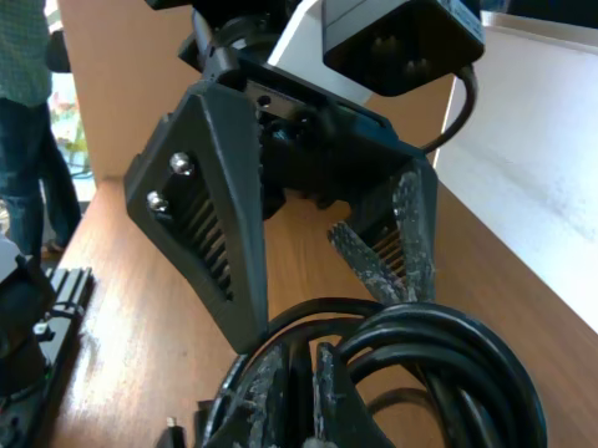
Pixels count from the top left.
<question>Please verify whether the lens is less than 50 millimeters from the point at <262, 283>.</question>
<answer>Nope</answer>
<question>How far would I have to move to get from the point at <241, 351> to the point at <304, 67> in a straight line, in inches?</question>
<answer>Straight line: 4.7 inches.</answer>
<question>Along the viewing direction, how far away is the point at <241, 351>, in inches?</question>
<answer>I'd say 4.7 inches.</answer>
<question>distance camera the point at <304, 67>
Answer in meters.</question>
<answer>I'd say 0.173 meters.</answer>
